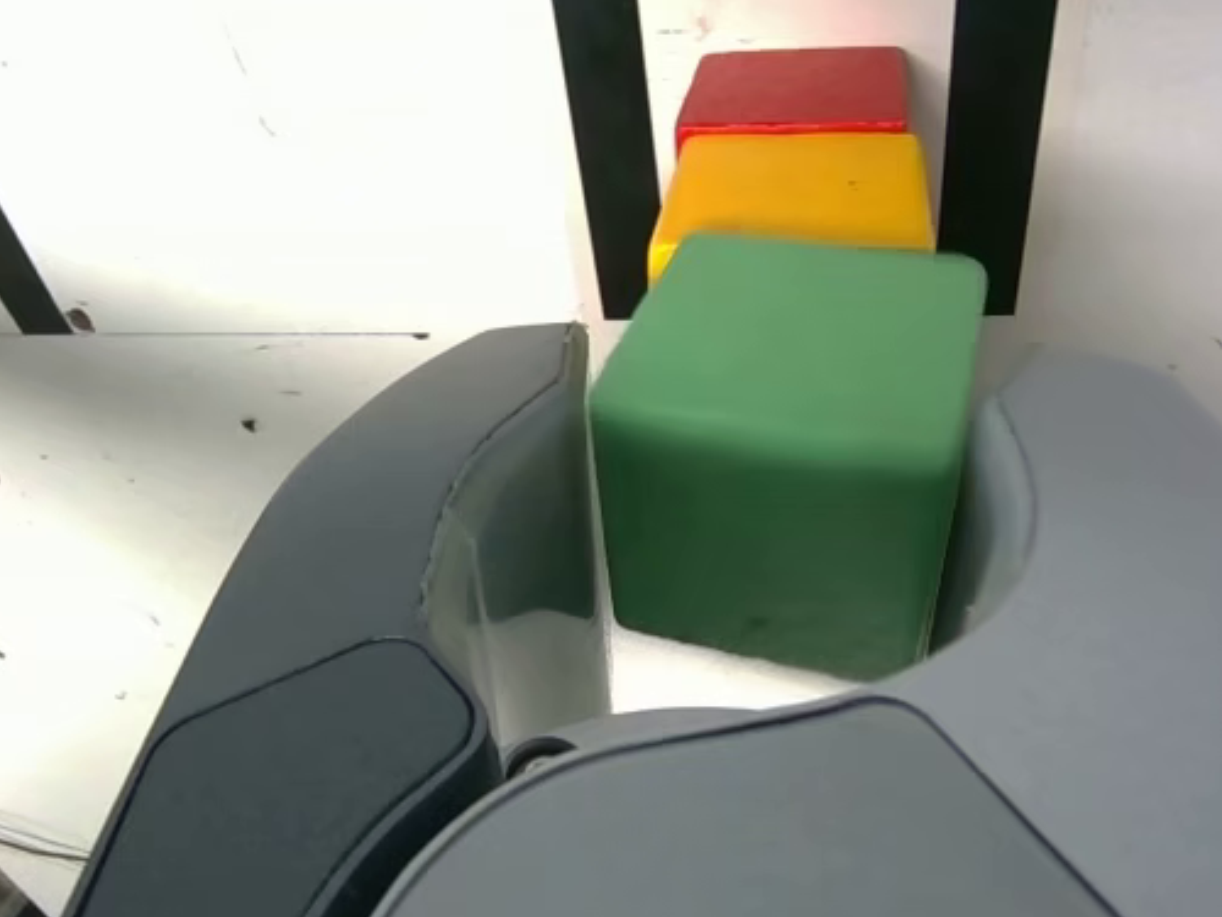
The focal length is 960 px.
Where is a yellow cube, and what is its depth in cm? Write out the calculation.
Location: (846, 189)
Endpoints: (663, 212), (925, 180)
Size in pixels = √((925 - 663)² + (212 - 180)²) = 264 px
True size ≈ 4.0 cm
Distance = focal length · true size / size in pixels = 960 · 4.0 / 264 = 14.5 cm
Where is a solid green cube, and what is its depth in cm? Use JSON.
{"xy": [783, 397], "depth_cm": 10.0}
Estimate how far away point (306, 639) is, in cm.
7.6
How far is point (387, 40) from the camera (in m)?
0.211
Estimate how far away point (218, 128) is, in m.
0.235
